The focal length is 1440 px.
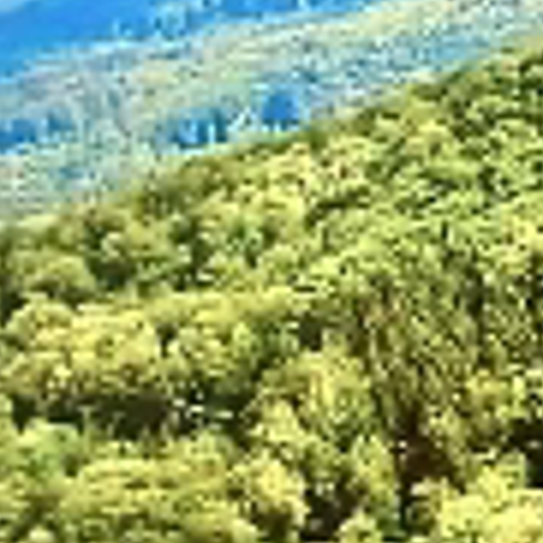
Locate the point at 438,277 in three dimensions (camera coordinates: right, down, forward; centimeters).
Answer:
(6.0, 0.2, 51.8)

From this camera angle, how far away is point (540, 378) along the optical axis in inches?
19.72

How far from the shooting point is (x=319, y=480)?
50.2 cm

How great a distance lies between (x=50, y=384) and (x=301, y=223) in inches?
4.30

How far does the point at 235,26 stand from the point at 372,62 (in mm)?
55

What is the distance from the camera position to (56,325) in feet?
1.755

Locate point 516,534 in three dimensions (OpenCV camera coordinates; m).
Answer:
(0.084, 0.090, 0.485)

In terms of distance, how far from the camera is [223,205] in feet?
1.768

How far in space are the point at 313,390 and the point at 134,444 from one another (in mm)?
67

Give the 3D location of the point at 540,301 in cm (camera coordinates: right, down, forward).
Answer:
(9.6, 1.0, 51.0)

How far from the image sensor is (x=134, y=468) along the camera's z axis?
0.514 metres

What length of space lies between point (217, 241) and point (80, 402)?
7.8 centimetres

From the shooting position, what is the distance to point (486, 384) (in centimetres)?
50.3

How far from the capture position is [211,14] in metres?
0.562

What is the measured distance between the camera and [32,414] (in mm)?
526

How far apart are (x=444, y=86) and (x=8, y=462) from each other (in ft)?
0.695

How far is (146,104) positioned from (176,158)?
0.99 inches

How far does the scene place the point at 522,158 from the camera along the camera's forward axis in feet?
1.730
